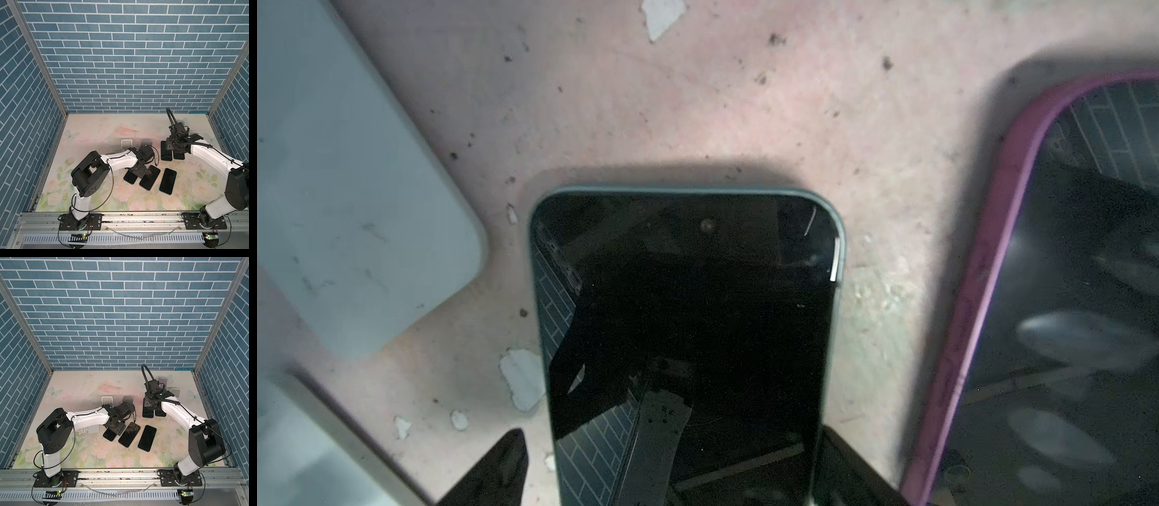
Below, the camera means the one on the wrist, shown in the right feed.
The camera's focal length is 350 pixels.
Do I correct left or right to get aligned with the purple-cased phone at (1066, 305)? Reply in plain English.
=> From what I can see, right.
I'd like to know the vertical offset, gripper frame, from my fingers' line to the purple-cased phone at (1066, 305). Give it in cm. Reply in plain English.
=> Go 4.6cm up.
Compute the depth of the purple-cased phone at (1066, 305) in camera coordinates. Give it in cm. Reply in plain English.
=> I'd estimate 6.8cm.
